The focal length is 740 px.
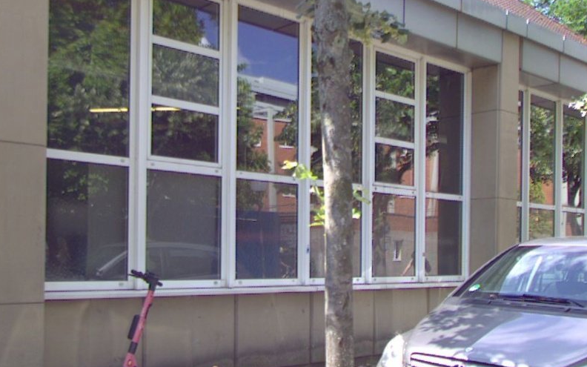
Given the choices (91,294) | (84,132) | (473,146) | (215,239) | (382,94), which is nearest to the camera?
(91,294)

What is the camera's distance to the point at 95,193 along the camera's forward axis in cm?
689

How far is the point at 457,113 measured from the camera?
11764mm

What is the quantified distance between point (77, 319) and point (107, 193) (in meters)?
1.23

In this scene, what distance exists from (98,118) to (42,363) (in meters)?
20.9

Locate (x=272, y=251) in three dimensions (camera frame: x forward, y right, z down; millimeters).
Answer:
(9746, -287, 874)

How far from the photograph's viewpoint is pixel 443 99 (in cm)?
1201

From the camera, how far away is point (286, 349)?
8.22m

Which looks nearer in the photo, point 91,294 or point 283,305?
point 91,294

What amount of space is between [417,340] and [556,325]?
0.87 meters

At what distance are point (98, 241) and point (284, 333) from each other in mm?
2375

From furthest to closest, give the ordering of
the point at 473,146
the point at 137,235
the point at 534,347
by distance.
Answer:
the point at 473,146, the point at 137,235, the point at 534,347

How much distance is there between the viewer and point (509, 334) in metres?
4.66

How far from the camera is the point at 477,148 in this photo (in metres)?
11.3

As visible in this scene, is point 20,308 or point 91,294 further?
point 91,294

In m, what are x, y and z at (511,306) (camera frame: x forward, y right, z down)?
(5.16, 1.49, 0.82)

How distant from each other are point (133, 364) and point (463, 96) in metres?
7.06

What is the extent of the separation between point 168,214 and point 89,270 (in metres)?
1.03

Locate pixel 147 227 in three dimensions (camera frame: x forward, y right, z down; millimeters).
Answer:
(7293, -1470, 426)

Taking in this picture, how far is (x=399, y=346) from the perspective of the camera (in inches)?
206

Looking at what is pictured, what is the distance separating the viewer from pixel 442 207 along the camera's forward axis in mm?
11601

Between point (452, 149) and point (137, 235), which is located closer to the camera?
point (137, 235)

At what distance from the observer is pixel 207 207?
7.80 metres
